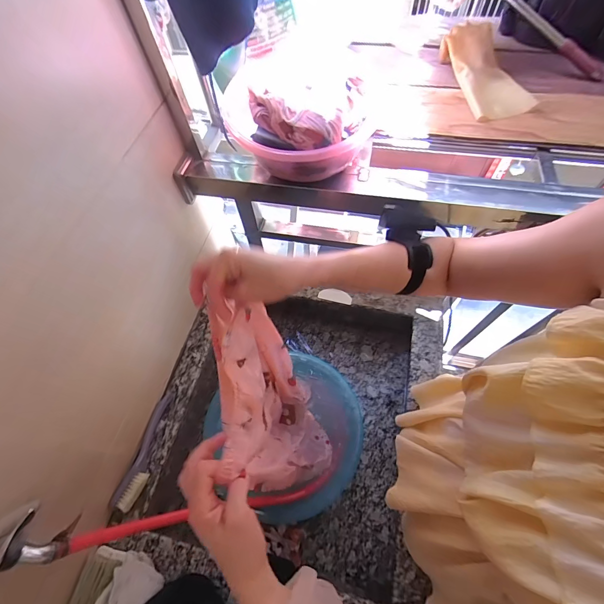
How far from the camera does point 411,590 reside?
0.53 metres

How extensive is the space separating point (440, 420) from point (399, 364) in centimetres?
42.4

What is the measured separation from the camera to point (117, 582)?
1.716 ft

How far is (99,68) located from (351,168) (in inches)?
16.75

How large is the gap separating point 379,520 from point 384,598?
5.17 inches

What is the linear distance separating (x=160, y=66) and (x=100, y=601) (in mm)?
845

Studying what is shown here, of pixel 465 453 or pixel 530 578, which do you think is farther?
pixel 465 453

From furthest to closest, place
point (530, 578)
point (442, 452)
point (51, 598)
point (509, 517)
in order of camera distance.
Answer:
point (51, 598), point (442, 452), point (509, 517), point (530, 578)

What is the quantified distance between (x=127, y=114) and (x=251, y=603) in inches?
26.77

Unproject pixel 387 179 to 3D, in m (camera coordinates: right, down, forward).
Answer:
(0.161, -0.231, 0.601)

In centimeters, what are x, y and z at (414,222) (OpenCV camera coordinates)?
(14.9, -10.5, 42.5)

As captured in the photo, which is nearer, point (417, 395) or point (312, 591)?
point (312, 591)

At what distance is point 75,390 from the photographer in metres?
0.54

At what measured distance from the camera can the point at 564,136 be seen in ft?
2.01

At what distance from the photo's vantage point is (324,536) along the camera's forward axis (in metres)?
0.71

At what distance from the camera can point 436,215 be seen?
22.84 inches

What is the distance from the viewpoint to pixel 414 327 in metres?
0.76

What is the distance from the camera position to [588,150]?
0.61m

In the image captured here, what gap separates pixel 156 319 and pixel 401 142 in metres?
0.65

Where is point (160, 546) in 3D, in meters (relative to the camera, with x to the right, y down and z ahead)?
(-0.258, 0.445, 0.583)

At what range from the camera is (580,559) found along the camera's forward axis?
0.22m

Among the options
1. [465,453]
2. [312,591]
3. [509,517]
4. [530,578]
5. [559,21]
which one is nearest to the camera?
[530,578]

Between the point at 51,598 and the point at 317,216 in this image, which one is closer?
the point at 51,598
